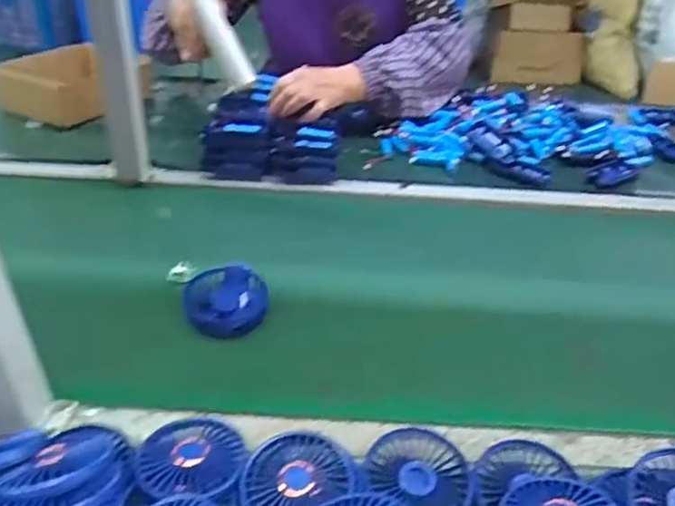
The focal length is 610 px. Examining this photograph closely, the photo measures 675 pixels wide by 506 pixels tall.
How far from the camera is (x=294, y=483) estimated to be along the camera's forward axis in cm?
47.7

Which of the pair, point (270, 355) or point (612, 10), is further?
point (612, 10)

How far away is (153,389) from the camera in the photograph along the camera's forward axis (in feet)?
2.441

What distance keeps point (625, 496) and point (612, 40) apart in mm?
2519

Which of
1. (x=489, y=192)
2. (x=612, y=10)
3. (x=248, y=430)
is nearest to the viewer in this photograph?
(x=248, y=430)

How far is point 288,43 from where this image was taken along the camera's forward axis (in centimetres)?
113.1

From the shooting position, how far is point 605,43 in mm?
2587

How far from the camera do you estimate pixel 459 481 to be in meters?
0.498

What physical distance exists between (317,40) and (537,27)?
71.65 inches

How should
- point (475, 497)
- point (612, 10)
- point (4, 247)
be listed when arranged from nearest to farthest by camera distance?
point (475, 497) → point (4, 247) → point (612, 10)

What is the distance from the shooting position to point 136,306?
73.2 cm

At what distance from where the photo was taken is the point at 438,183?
0.907 m

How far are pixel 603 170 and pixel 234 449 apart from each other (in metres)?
0.724

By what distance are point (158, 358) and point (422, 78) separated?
573mm

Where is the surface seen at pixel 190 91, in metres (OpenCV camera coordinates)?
(-0.277, -0.307, 1.169)

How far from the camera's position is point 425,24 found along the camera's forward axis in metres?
0.975

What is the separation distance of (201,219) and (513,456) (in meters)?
0.448

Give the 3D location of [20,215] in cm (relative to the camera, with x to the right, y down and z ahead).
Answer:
(-38.1, -4.5, 74.5)

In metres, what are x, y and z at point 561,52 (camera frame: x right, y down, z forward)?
(0.946, -0.850, 2.586)

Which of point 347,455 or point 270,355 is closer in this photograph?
point 347,455

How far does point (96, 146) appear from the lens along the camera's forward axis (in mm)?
1000

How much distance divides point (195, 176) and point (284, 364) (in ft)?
0.985

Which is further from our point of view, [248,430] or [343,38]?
[343,38]
